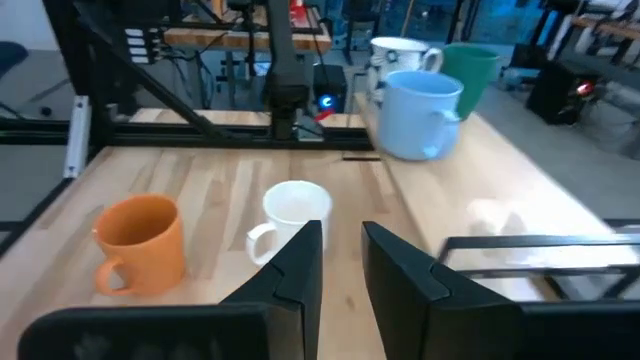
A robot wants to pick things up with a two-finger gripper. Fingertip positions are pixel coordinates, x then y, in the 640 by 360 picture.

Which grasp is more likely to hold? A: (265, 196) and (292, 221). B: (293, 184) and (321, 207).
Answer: A

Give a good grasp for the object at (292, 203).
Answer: [[314, 220], [333, 212]]

